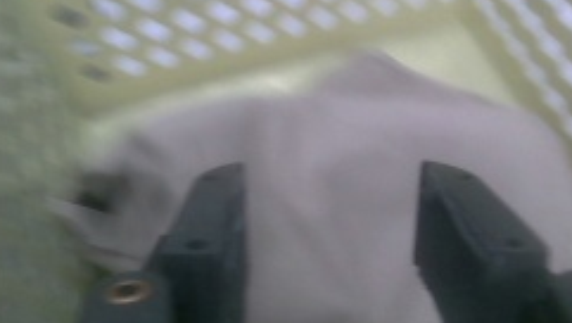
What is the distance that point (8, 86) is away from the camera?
0.164 meters

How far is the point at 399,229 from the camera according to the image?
0.185m

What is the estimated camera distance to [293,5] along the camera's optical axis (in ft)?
0.749

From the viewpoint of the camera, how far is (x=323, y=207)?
0.185m

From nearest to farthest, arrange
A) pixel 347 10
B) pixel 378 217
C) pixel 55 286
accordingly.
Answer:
1. pixel 55 286
2. pixel 378 217
3. pixel 347 10

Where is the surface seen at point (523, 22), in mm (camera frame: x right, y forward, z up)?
(99, 216, 58)

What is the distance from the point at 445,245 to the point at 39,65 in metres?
0.173

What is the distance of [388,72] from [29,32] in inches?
5.66

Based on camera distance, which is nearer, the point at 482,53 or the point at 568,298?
the point at 568,298

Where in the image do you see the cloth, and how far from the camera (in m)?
(338,148), 0.194 m

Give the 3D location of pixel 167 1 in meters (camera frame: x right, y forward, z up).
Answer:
(-0.048, 0.209, 0.065)

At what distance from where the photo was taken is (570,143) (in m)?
0.204

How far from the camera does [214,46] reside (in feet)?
0.762

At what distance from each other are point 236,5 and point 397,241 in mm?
118

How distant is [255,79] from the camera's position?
24.5cm

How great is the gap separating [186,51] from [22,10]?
67 millimetres

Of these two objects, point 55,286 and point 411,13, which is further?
point 411,13

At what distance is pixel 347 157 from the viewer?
19.3cm
